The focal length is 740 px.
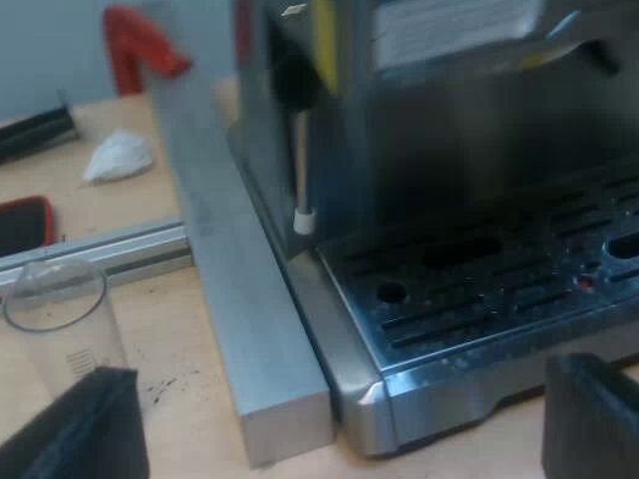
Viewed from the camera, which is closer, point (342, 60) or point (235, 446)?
point (342, 60)

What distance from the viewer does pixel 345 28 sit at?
277 millimetres

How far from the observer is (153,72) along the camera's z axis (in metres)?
0.689

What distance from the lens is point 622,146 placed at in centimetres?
52.2

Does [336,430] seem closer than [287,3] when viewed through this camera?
No

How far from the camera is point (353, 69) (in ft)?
0.937

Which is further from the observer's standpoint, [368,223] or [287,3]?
[368,223]

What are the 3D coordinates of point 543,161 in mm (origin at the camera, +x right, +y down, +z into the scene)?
(151, -53, 505)

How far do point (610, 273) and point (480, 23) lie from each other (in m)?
0.221

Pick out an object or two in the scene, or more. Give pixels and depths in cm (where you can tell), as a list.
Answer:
- white crumpled scrap (119,157): 64.3 cm
- measuring glass (58,323)
- espresso machine (467,78)
- thick aluminium bar (247,337): 43.5 cm

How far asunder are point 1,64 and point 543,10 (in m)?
0.702

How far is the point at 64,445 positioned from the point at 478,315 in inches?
14.20

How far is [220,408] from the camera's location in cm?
46.0

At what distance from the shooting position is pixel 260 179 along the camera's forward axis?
20.85 inches

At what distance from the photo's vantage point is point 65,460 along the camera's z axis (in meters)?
0.090

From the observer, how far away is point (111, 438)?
105 mm

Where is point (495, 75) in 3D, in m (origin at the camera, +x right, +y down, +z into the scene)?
(0.106, -0.099, 0.449)

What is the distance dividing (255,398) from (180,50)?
0.415 metres
